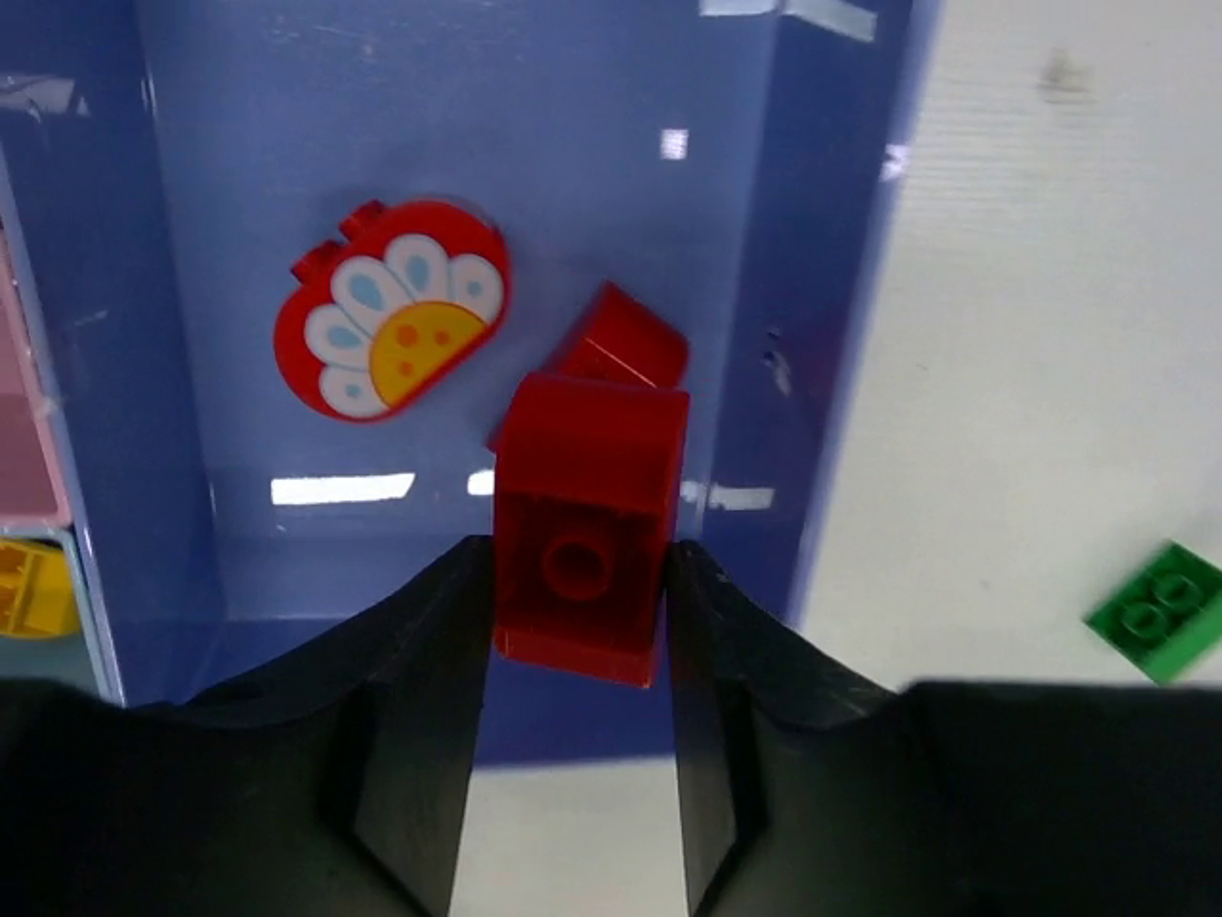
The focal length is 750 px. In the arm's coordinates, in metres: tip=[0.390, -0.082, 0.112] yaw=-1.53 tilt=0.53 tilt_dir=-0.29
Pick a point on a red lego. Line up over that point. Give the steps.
Red lego: at (592, 449)
Where the gripper would land: (575, 555)
Offset right in the image: about 0.001 m
Offset up in the image: about 0.027 m
Image right, in the arm's axes = (cos(yaw), sin(yaw)) = (cos(-1.53), sin(-1.53)) = (0.041, -0.999)
Image up, in the arm's axes = (-sin(yaw), cos(yaw)) = (0.999, 0.041)
Move = offset right * image right + offset up * image up = 0.001 * (0.041, -0.999) + 0.027 * (0.999, 0.041) = (0.027, 0.000) m
Target = tip + move = (0.390, -0.082) + (0.027, 0.000) = (0.417, -0.082) m
Distance to move = sqrt(0.027^2 + 0.000^2) = 0.027 m
Lined up already (within 0.02 m)? 0.027 >= 0.02, so no
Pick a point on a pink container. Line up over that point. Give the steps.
Pink container: at (31, 482)
Where the gripper would land: (575, 555)
Offset right in the image: about -0.108 m
Offset up in the image: about 0.013 m
Image right, in the arm's axes = (cos(yaw), sin(yaw)) = (cos(-1.53), sin(-1.53)) = (0.041, -0.999)
Image up, in the arm's axes = (-sin(yaw), cos(yaw)) = (0.999, 0.041)
Move = offset right * image right + offset up * image up = -0.108 * (0.041, -0.999) + 0.013 * (0.999, 0.041) = (0.009, 0.108) m
Target = tip + move = (0.390, -0.082) + (0.009, 0.108) = (0.399, 0.026) m
Distance to move = sqrt(0.009^2 + 0.108^2) = 0.108 m
Lined up already (within 0.02 m)? 0.108 >= 0.02, so no
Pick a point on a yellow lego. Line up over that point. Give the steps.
Yellow lego: at (35, 581)
Where the gripper would land: (575, 555)
Offset right in the image: about -0.143 m
Offset up in the image: about -0.035 m
Image right, in the arm's axes = (cos(yaw), sin(yaw)) = (cos(-1.53), sin(-1.53)) = (0.041, -0.999)
Image up, in the arm's axes = (-sin(yaw), cos(yaw)) = (0.999, 0.041)
Move = offset right * image right + offset up * image up = -0.143 * (0.041, -0.999) + (-0.035) * (0.999, 0.041) = (-0.041, 0.141) m
Target = tip + move = (0.390, -0.082) + (-0.041, 0.141) = (0.349, 0.059) m
Distance to move = sqrt((-0.041)^2 + 0.141^2) = 0.147 m
Lined up already (within 0.02 m)? 0.147 >= 0.02, so no
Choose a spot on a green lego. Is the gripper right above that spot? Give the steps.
Green lego: at (1165, 616)
Where the gripper would land: (575, 555)
Offset right in the image: about 0.242 m
Offset up in the image: about -0.087 m
Image right, in the arm's axes = (cos(yaw), sin(yaw)) = (cos(-1.53), sin(-1.53)) = (0.041, -0.999)
Image up, in the arm's axes = (-sin(yaw), cos(yaw)) = (0.999, 0.041)
Move = offset right * image right + offset up * image up = 0.242 * (0.041, -0.999) + (-0.087) * (0.999, 0.041) = (-0.077, -0.245) m
Target = tip + move = (0.390, -0.082) + (-0.077, -0.245) = (0.313, -0.327) m
Distance to move = sqrt((-0.077)^2 + (-0.245)^2) = 0.257 m
Lined up (within 0.02 m)? 0.257 >= 0.02, so no
